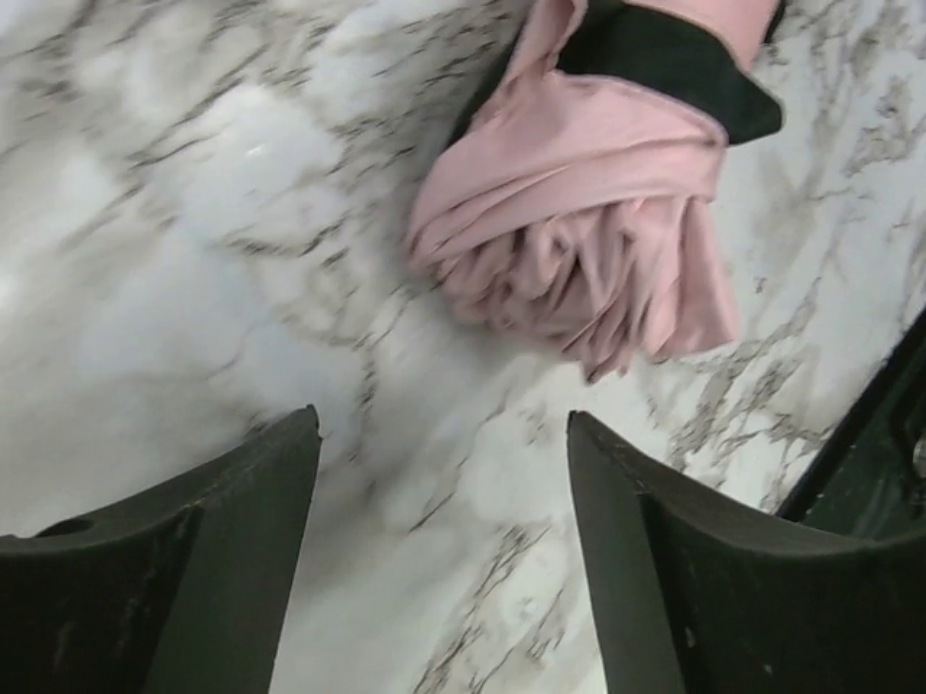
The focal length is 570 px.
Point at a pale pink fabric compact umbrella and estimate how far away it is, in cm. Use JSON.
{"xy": [565, 232], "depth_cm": 12.8}
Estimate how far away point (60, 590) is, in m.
0.054
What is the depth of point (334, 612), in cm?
16.7
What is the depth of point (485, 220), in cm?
13.3
